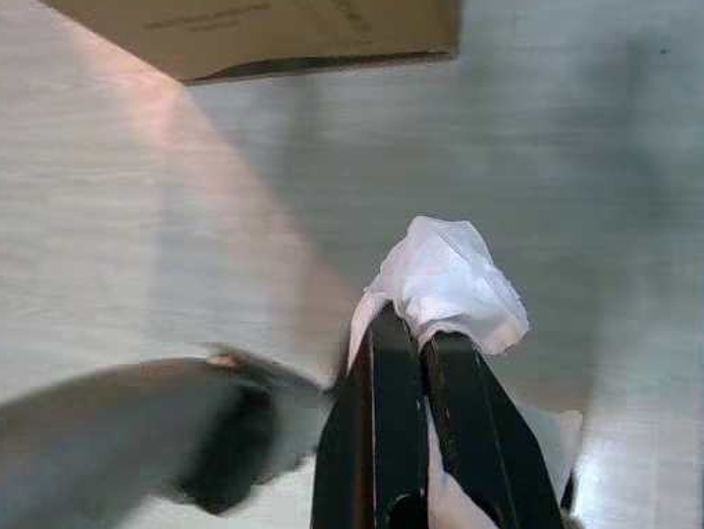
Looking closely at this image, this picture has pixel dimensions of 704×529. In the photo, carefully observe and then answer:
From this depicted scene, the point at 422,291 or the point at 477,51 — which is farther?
the point at 477,51

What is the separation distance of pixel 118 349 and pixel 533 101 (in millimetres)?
613

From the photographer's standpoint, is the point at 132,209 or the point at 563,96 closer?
the point at 563,96

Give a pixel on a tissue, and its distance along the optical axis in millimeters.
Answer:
(451, 281), 104 millimeters

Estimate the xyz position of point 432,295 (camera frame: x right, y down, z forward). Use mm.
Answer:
(15, 6, 101)

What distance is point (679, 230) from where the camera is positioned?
0.539 metres

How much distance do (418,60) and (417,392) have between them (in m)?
0.628

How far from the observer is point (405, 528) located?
66 millimetres

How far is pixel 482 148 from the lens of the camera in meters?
0.610

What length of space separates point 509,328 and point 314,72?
25.67 inches

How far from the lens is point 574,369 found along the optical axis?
21.90 inches

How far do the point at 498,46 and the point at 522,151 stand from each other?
4.93 inches

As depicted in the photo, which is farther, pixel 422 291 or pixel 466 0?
pixel 466 0

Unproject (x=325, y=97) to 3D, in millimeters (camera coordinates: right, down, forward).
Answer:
(-32, -207, 690)

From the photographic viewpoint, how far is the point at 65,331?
80.9cm

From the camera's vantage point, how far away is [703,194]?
53.6cm

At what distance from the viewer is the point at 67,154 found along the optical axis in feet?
2.848

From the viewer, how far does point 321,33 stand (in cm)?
60.4
